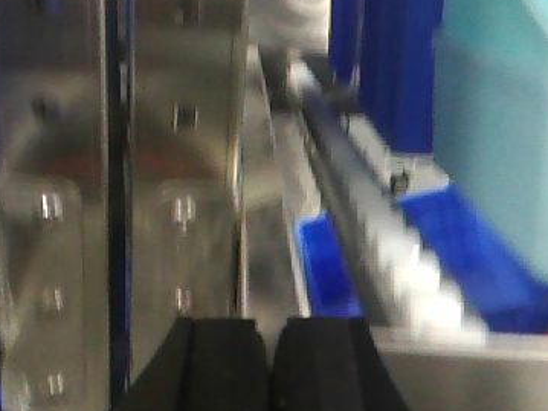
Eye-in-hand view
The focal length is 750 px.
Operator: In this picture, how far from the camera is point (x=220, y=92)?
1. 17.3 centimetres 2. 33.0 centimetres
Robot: 2.
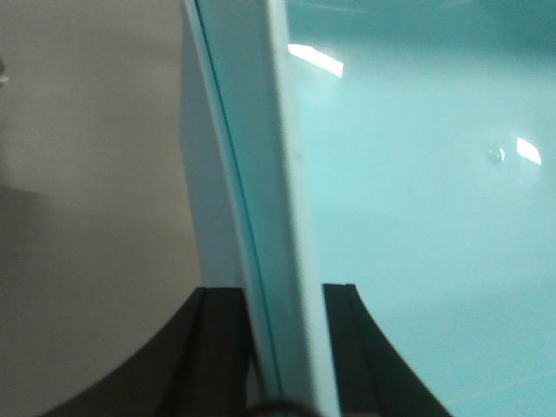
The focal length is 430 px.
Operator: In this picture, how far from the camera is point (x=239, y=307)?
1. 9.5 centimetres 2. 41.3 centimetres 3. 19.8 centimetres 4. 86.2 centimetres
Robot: 1.
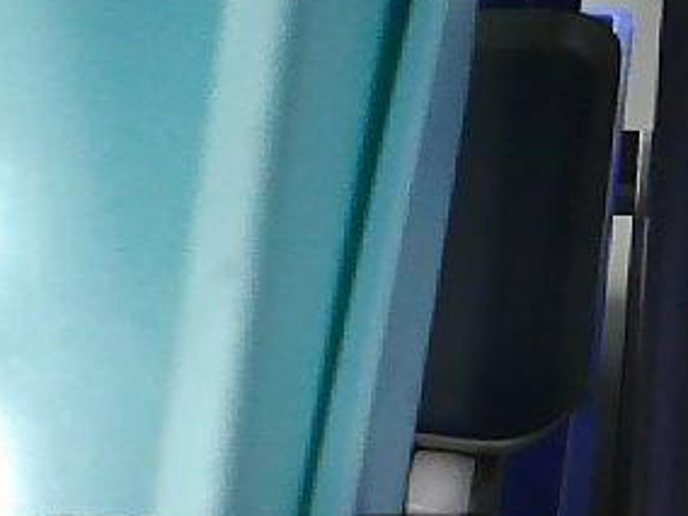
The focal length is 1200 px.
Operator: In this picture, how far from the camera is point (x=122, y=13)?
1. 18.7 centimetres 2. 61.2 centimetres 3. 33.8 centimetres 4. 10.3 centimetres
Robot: 1.
